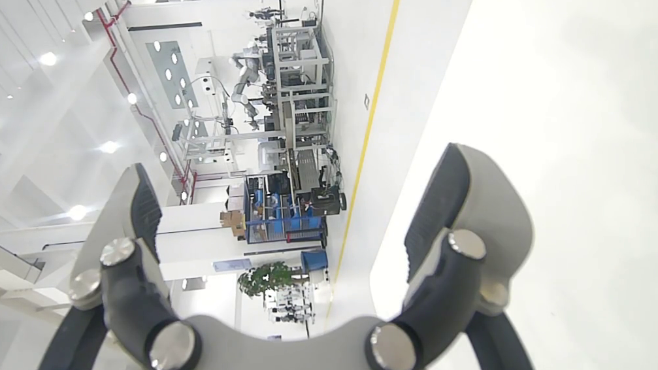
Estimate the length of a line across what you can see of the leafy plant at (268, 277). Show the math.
True size ≈ 114.1 cm
Edge pixels: (238, 287), (290, 270)
Size in pixels = sqrt((290 - 238)^2 + (287 - 270)^2) = 55 px
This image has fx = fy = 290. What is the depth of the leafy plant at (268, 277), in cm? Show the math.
Distance = focal length * true size / size in pixels = 290 * 114.1 / 55 = 601.6 cm
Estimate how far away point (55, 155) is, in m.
4.444
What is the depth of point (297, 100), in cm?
436.8
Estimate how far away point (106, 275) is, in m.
0.075
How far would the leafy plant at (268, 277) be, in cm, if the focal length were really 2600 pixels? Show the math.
Distance = focal length * true size / size in pixels = 2600 * 114.1 / 55 = 5393.8 cm
